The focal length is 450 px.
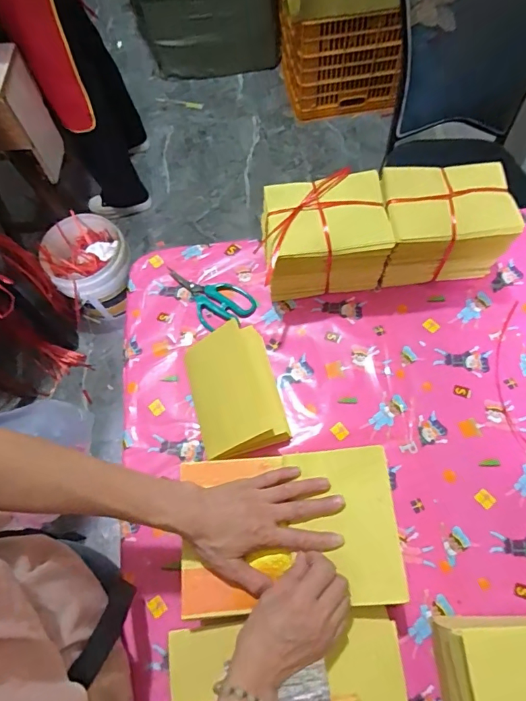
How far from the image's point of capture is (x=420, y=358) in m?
0.653

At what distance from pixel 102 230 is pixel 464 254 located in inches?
44.89

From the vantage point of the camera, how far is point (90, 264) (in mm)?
1414

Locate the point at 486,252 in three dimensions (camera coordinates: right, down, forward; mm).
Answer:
(298, -132, 608)

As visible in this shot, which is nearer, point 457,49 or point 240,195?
point 457,49

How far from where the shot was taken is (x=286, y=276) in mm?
627

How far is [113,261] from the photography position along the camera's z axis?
4.327ft

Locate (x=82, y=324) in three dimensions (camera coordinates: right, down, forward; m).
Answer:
(-0.602, -0.087, 1.517)

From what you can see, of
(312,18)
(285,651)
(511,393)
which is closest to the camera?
(285,651)

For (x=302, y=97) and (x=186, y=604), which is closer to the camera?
(x=186, y=604)

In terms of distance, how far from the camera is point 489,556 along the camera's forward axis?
0.547m

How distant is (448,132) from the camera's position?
1178 millimetres

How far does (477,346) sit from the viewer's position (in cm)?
65.2

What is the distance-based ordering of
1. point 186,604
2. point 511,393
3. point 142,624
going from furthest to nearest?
point 511,393, point 142,624, point 186,604

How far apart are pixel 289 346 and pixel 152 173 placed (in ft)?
4.256

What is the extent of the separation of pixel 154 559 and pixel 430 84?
1.139m

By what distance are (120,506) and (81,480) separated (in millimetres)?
43

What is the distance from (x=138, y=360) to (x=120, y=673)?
0.383 metres

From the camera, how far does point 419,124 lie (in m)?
1.137

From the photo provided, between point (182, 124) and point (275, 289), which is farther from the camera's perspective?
point (182, 124)

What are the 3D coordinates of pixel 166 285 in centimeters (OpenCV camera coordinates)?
(-15.1, -10.1, 71.0)

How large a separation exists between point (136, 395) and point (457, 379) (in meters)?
0.454

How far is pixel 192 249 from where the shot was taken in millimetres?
736
